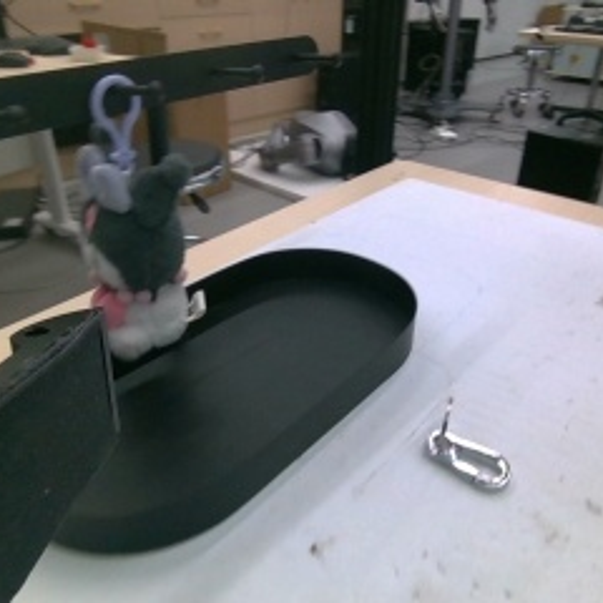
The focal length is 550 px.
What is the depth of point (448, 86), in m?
3.652
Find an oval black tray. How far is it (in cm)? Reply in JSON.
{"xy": [234, 395], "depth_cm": 34.9}
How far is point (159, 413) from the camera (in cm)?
33.5
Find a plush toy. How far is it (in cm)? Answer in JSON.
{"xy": [131, 227], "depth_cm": 28.3}
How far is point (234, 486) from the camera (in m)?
0.267
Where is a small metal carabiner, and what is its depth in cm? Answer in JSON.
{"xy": [476, 461], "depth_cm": 30.3}
